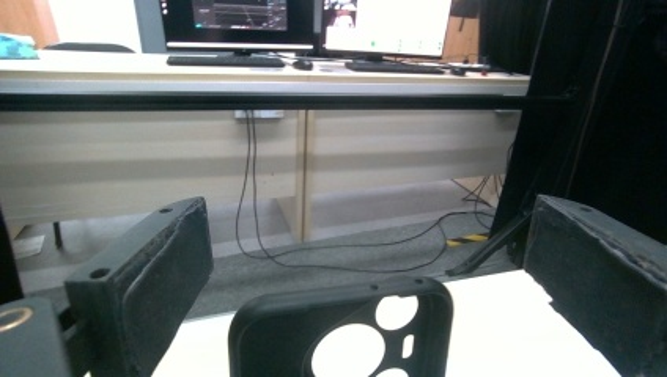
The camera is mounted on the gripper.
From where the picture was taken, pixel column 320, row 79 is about 125.2 cm away.
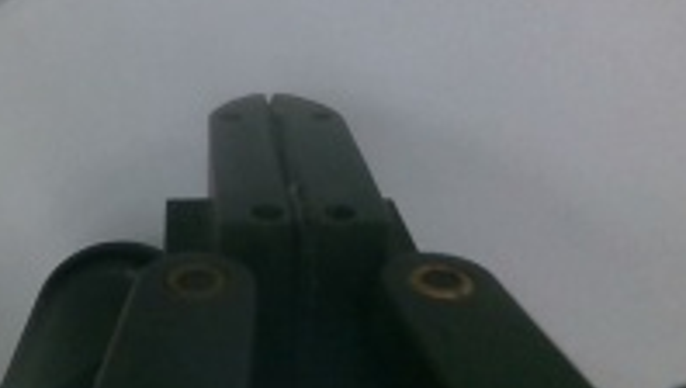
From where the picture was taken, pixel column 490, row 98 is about 11.2 cm away.
